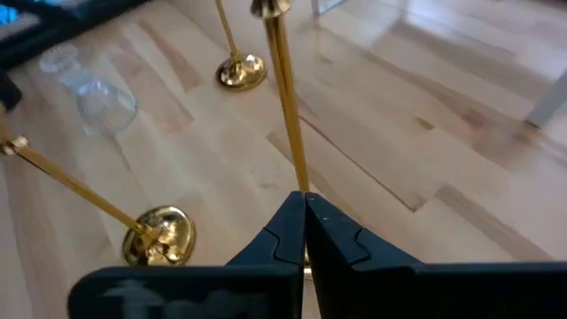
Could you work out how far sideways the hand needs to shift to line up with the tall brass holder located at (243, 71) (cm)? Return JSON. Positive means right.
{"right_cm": -6.0}
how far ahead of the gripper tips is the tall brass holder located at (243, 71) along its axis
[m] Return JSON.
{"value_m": 0.278}
